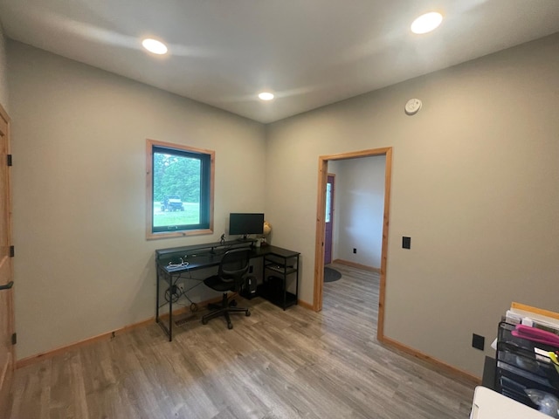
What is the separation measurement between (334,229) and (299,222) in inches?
100

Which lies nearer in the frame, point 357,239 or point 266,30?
point 266,30

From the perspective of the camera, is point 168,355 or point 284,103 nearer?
point 168,355

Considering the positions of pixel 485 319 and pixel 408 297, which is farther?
pixel 408 297

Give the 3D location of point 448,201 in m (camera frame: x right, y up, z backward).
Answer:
(1.59, 0.08, -2.18)

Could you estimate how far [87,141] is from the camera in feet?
7.64

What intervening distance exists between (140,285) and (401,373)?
9.56 ft

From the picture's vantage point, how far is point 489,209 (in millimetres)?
1974

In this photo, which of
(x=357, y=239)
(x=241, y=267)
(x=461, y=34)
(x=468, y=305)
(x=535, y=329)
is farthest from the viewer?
(x=357, y=239)

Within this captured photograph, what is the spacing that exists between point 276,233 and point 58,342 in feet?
9.20

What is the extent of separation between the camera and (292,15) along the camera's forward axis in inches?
62.6

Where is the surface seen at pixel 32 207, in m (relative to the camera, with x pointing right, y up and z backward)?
(-2.21, 0.02, -2.08)

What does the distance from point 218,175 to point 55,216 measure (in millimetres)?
1817

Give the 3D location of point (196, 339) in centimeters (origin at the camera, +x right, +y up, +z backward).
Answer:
(-93, -145, -260)

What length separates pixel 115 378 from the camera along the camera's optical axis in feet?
6.57

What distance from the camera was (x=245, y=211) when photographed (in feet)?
12.5

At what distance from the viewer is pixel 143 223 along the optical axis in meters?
2.73

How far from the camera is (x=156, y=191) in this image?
291cm

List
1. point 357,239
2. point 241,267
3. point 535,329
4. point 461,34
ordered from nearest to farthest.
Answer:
point 535,329
point 461,34
point 241,267
point 357,239

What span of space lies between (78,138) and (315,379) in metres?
3.19

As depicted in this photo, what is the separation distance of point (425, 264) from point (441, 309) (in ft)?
1.41

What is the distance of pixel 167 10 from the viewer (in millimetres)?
1573

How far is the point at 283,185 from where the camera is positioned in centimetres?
374
